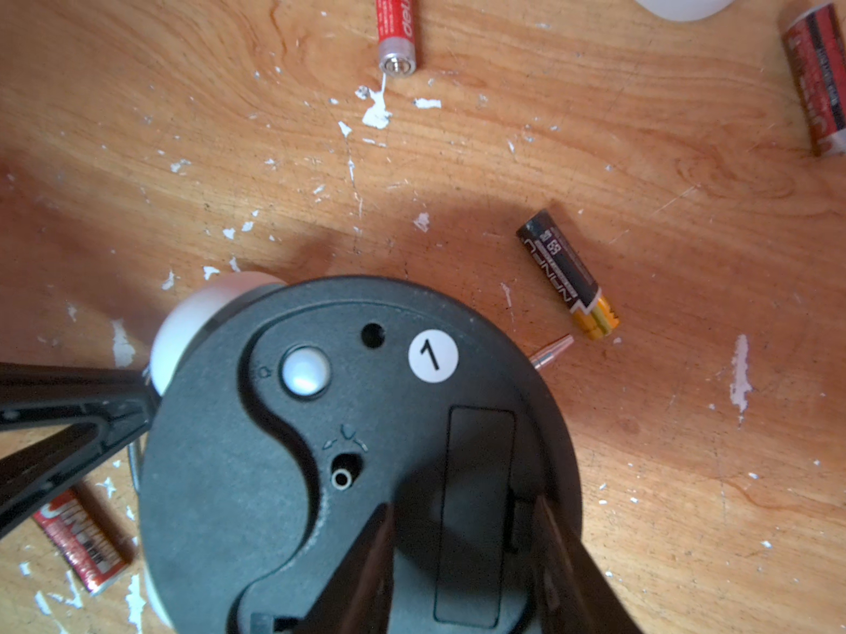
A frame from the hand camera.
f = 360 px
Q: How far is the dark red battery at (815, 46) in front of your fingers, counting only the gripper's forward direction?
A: About 9.1 cm.
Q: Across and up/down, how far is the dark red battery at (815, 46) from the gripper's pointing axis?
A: Move 12.1 cm right and 11.0 cm up.
